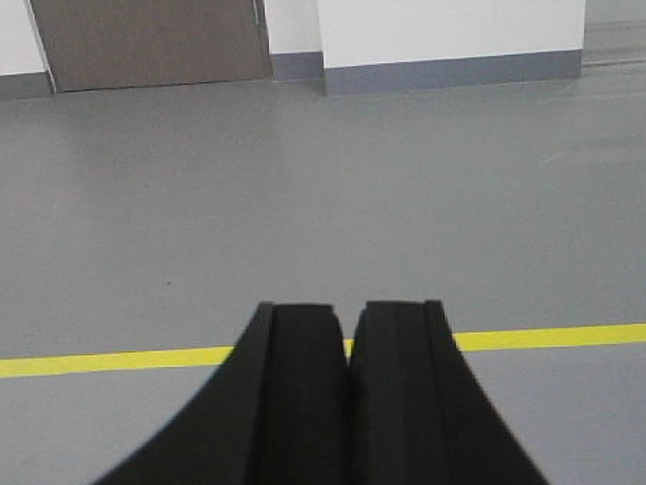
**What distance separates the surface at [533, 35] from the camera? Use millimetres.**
2462 mm.

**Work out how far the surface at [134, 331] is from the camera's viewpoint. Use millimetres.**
1579 mm.

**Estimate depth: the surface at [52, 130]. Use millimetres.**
2625 mm.

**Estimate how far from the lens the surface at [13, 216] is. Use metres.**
2.088 m.

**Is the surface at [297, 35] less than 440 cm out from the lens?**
Yes.

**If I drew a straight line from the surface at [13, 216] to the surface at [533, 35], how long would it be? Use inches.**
70.9 in.

